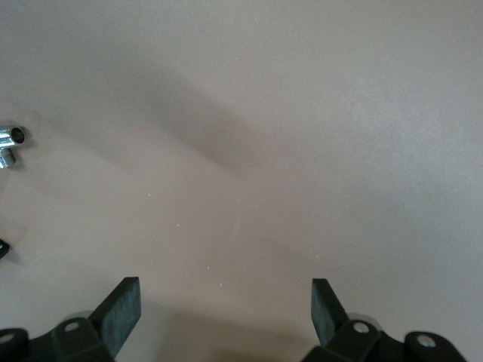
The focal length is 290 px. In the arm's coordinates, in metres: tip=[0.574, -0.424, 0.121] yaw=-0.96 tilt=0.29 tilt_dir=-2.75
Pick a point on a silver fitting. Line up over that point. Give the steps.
Silver fitting: at (12, 135)
Going straight down, the gripper lands at: (241, 200)
Gap right in the image: about -0.202 m
Gap up in the image: about 0.069 m
Image right, in the arm's axes = (cos(yaw), sin(yaw)) = (cos(-0.96), sin(-0.96)) = (0.574, -0.819)
Image up, in the arm's axes = (-sin(yaw), cos(yaw)) = (0.819, 0.574)
Move = gap right * image right + gap up * image up = -0.202 * (0.574, -0.819) + 0.069 * (0.819, 0.574) = (-0.059, 0.205) m
Target = tip + move = (0.574, -0.424) + (-0.059, 0.205) = (0.515, -0.219) m
Distance to move = sqrt((-0.059)^2 + 0.205^2) = 0.213 m
Already lined up (within 0.02 m)? 0.213 >= 0.02, so no
